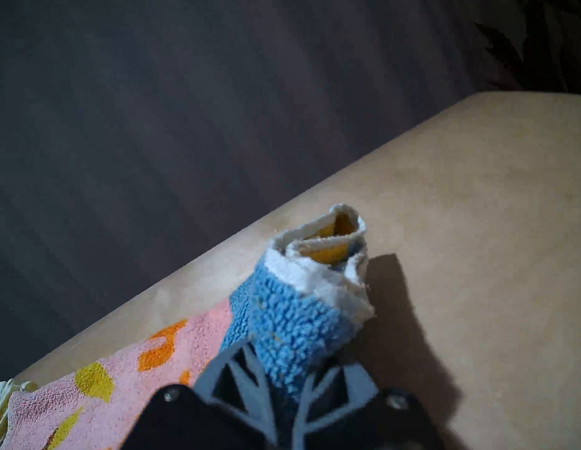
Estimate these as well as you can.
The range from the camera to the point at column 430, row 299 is 6 inches.
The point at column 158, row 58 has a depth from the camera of 31 inches.
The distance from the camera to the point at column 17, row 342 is 39 inches.
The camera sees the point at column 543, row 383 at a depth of 4 inches.
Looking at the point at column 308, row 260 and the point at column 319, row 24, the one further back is the point at column 319, row 24.
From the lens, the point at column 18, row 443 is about 8 inches away.
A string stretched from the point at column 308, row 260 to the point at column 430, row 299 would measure 4 inches.
